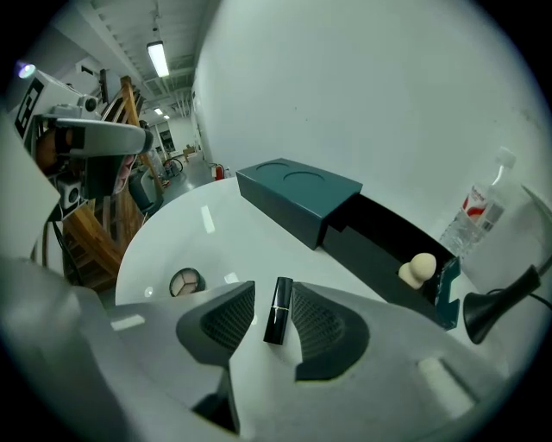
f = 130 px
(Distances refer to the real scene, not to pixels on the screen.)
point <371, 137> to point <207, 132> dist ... 99 inches.
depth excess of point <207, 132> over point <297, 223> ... 65 inches.
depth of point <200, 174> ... 112 inches.
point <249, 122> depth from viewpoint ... 26 inches.
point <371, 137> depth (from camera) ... 9 inches.
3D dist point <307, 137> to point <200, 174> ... 126 inches.
